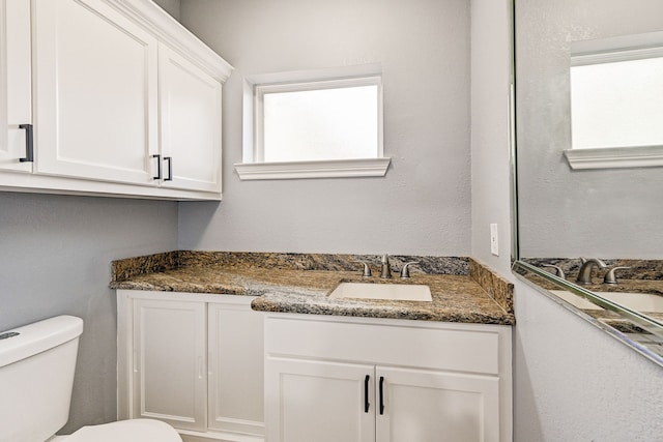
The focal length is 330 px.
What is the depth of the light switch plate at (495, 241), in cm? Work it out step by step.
Edges: (494, 223), (495, 255)
True size ≈ 13.1 cm
Size in pixels = √((495 - 494)² + (255 - 223)²) = 32 px
Distance from the camera = focal length · true size / size in pixels = 330 · 13.1 / 32 = 135.1 cm
